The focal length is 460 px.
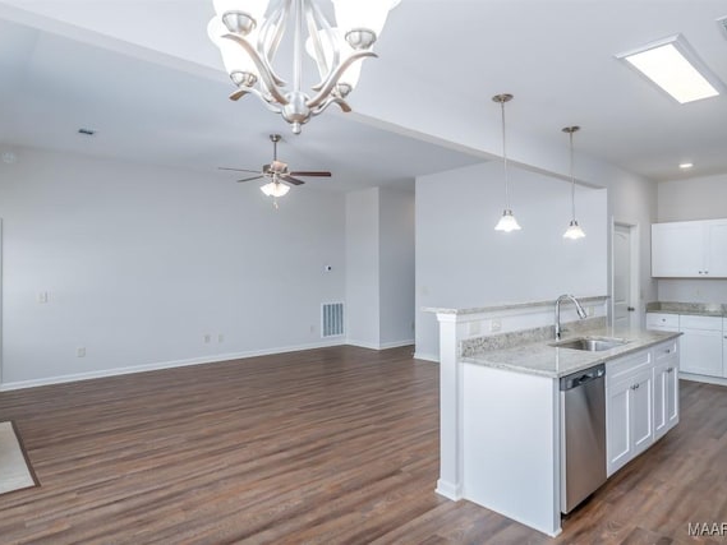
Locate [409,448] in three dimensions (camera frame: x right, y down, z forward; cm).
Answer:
(36, 138, 361)

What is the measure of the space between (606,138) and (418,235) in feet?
10.5

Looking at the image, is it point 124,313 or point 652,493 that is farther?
point 124,313

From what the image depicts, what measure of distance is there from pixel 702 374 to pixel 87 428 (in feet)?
22.4

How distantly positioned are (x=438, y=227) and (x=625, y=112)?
334 centimetres

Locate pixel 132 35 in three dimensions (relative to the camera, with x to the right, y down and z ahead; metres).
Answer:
(-0.98, -1.01, 1.95)

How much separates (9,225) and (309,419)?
14.1ft

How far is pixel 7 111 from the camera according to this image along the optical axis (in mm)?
4178

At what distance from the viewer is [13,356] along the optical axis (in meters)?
5.43

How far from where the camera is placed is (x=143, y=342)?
642 centimetres

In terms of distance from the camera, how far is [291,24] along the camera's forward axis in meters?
2.54

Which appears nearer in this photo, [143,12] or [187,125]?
[143,12]

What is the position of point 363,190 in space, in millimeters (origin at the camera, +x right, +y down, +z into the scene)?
(0, -1488, 8383)

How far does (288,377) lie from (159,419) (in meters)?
1.95

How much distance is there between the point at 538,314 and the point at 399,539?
77.1 inches

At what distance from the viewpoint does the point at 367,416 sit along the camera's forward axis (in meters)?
4.40

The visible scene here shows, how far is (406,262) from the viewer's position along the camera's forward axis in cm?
863

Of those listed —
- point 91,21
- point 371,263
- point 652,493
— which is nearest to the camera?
point 91,21

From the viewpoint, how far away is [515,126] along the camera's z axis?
4.10 m

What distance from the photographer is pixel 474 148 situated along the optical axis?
147 inches

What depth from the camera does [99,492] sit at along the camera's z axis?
2.91 metres

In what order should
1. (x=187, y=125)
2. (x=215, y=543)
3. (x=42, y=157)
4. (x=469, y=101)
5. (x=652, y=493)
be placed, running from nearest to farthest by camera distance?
(x=215, y=543), (x=652, y=493), (x=469, y=101), (x=187, y=125), (x=42, y=157)

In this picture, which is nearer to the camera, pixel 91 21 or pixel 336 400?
pixel 91 21
